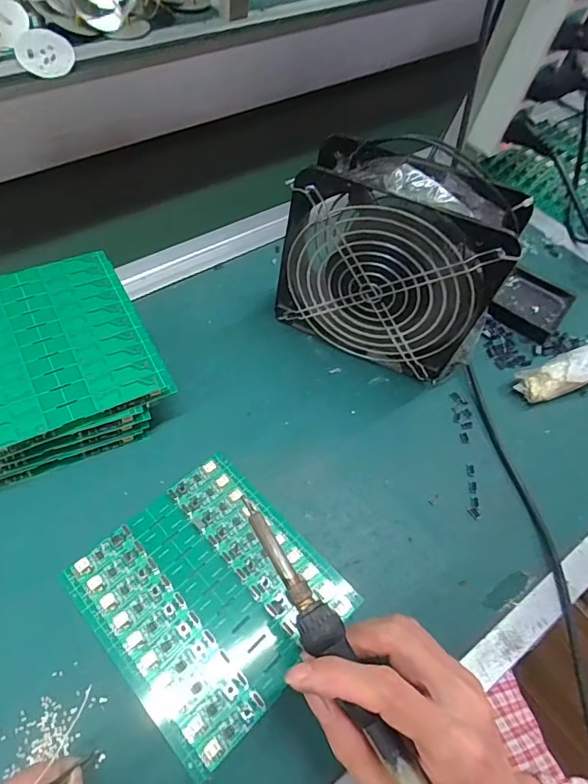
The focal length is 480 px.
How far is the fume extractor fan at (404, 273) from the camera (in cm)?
36.4
